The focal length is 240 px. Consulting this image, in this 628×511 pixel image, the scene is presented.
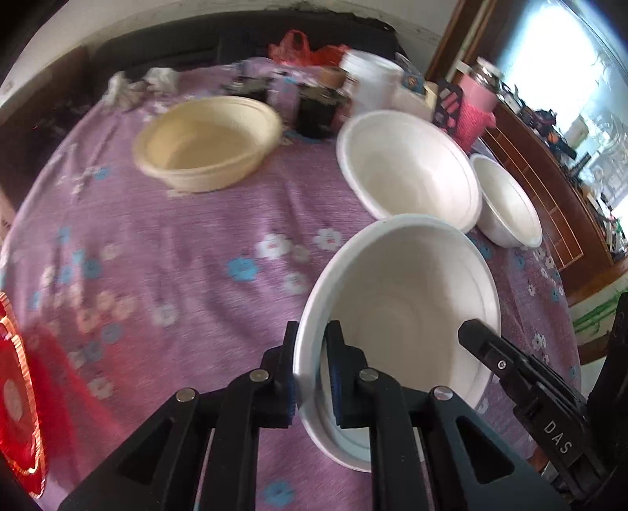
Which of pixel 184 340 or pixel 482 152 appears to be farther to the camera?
pixel 482 152

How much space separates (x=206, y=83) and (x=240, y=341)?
0.448 m

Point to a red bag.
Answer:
[298,49]

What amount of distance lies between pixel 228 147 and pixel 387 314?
240 mm

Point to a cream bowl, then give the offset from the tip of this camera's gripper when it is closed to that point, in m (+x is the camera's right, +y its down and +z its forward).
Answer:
[208,142], offset (-0.124, -0.180, 0.110)

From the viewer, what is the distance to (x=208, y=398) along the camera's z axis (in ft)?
0.225

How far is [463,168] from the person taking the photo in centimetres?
21.5

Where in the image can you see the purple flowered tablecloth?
(177,256)

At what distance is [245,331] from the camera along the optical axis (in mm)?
161

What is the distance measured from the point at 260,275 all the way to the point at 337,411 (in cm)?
12.9

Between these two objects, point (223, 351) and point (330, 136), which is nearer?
point (223, 351)

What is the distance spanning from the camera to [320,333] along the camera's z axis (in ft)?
0.308

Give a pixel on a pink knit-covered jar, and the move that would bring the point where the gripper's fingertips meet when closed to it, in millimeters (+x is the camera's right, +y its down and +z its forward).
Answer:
[477,103], offset (246, -277, 107)

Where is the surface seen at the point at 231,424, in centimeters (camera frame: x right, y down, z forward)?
(-2.3, 4.5, 5.5)

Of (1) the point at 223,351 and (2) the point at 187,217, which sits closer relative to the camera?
(1) the point at 223,351

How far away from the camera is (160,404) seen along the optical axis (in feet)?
0.401

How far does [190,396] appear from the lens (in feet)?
0.213

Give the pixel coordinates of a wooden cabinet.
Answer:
[550,185]

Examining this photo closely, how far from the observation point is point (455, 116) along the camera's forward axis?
0.259 meters

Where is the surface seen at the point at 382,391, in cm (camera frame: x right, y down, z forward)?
(2.2, 4.1, 6.9)

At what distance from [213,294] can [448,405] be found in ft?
0.534

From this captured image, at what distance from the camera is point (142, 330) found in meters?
0.143
